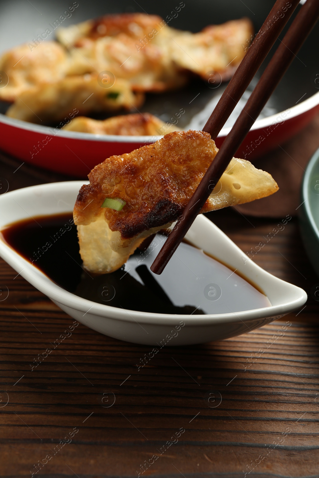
Need depth of the crispy dumpling crust at <164, 183> from the camera.
(A) 13.9 centimetres
(B) 26.4 centimetres
(C) 94.5 centimetres
(D) 49.9 centimetres
B
Can you tell how far the browned dumpling in pan at <122, 125> is from the camera?
(A) 173.6 centimetres
(B) 83.5 centimetres
(C) 40.1 centimetres
C
